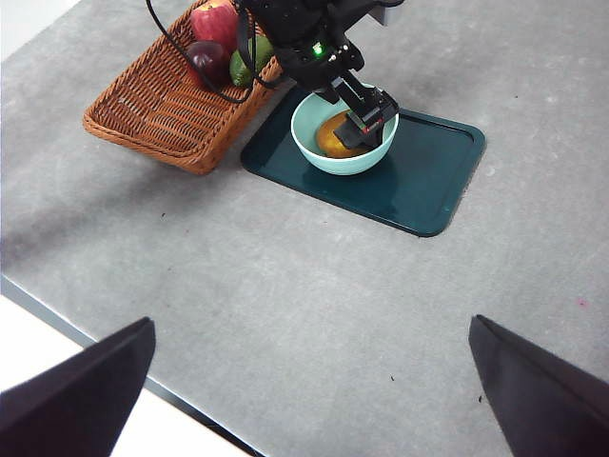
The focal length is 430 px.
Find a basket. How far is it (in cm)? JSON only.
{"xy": [163, 114], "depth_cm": 58.9}
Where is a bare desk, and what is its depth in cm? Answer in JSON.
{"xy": [305, 286], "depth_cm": 43.9}
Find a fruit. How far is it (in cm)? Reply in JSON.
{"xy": [332, 141], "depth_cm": 48.0}
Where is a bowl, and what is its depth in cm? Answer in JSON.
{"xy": [309, 143], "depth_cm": 49.3}
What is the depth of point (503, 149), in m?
0.498
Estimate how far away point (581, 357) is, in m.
0.371
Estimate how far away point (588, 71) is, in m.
0.544
